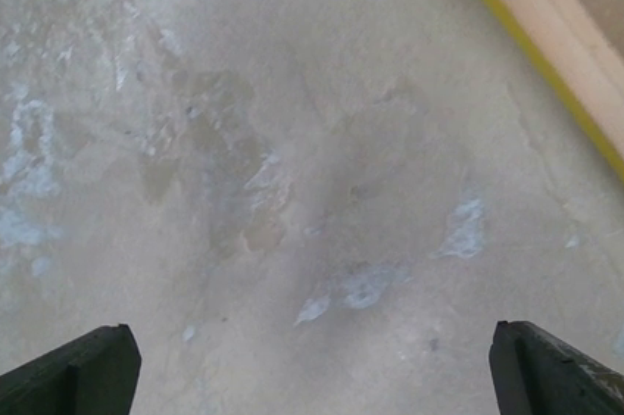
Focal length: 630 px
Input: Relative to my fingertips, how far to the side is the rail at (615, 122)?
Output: It's 8.4 centimetres to the right.
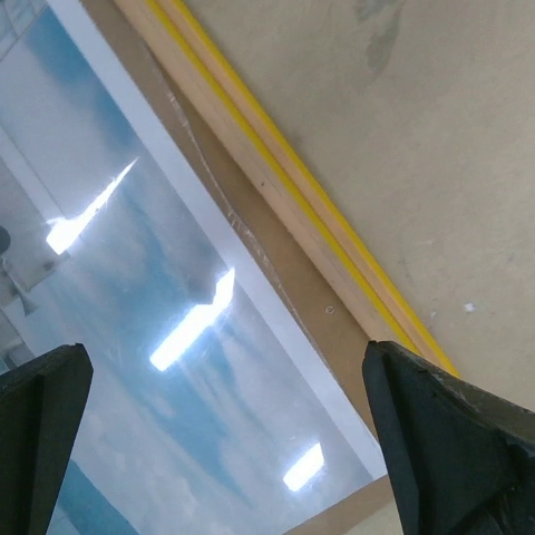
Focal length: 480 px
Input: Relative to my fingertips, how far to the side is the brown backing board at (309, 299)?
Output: It's 4.0 centimetres to the right.
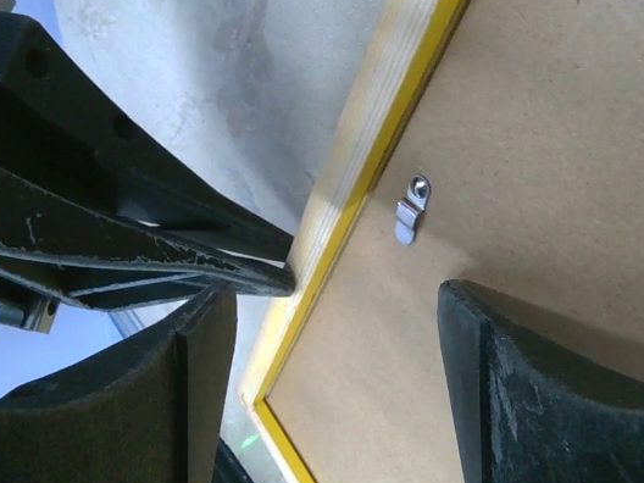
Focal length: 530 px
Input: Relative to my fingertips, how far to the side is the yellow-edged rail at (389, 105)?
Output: It's 1.4 centimetres to the right.
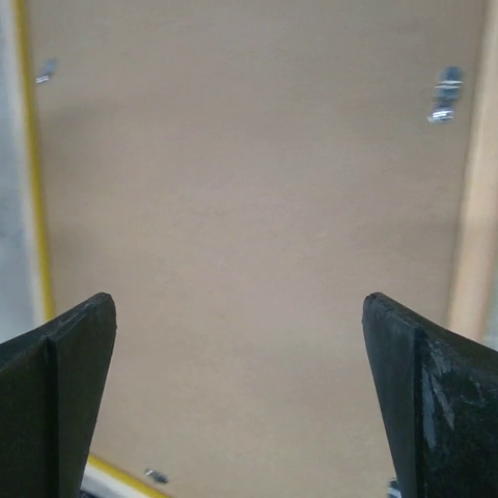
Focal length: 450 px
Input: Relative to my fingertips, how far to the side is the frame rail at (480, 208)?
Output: It's 11.0 centimetres to the right.
